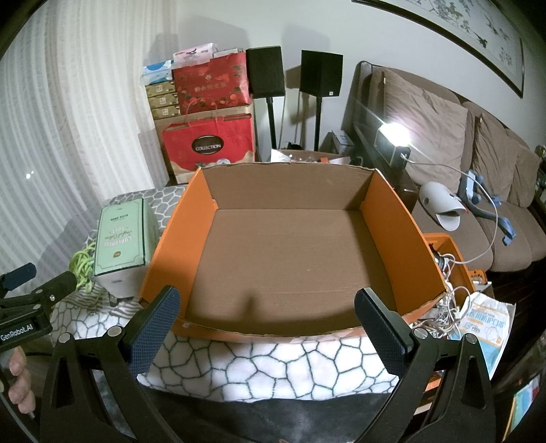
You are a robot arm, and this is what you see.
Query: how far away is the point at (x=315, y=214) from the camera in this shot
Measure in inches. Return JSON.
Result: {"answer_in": 14.3}
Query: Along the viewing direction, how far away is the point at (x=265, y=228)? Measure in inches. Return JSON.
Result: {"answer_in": 13.5}
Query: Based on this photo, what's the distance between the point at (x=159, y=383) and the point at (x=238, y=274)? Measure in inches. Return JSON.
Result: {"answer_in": 7.2}
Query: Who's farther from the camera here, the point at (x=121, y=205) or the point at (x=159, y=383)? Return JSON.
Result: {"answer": "point at (x=121, y=205)"}
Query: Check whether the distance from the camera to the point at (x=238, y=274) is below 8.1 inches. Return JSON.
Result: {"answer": false}
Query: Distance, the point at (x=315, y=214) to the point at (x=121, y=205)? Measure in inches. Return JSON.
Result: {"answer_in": 12.6}
